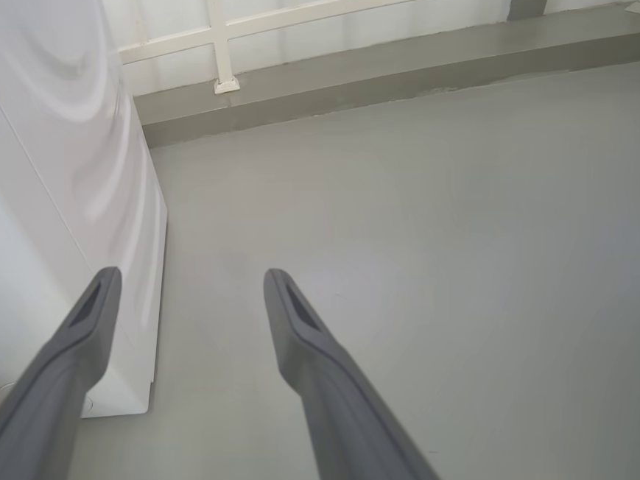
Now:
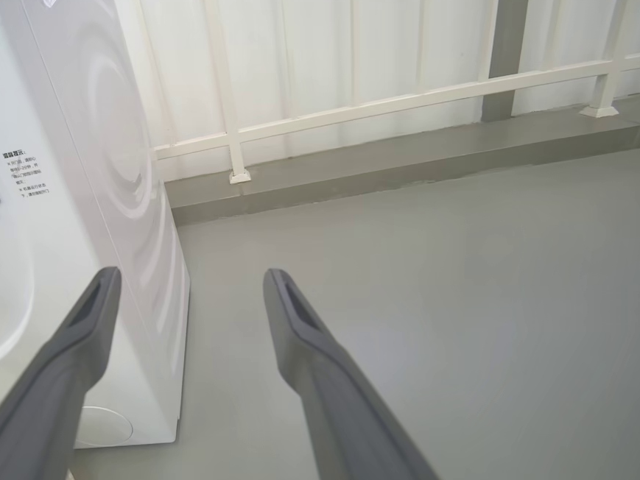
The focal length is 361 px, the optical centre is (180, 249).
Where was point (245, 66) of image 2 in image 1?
out of view
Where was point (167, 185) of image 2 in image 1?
[137, 98]
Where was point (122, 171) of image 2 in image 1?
[51, 47]
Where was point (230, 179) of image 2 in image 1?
[215, 88]
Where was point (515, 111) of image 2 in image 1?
[547, 8]
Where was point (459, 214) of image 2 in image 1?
[488, 127]
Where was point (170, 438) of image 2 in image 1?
[141, 408]
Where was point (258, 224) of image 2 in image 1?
[247, 142]
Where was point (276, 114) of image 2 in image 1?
[271, 2]
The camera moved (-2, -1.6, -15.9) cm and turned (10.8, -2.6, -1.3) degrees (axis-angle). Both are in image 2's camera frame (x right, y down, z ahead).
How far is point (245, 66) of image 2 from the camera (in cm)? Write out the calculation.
In image 1: out of view, so can't triangulate
Depth ≈ 116.6 cm
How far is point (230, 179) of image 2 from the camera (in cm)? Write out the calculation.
In image 1: (215, 88)
Lens distortion: small
Without the rotation = (215, 88) rotated by (-10.8, 2.6, 1.3) degrees = (232, 164)
Parallax in y = 164 - 179 = -15 px
Pixels from centre = 164 - 249 = -85 px
Depth = (focal length × move down - pixels from centre × move ahead) / parallax = (361 × (-1.6) - (-85) × (-15.9)) / (-15) = (-577.6 - 1351.5) / (-15) = -1929.1 / (-15) = 128.6 cm
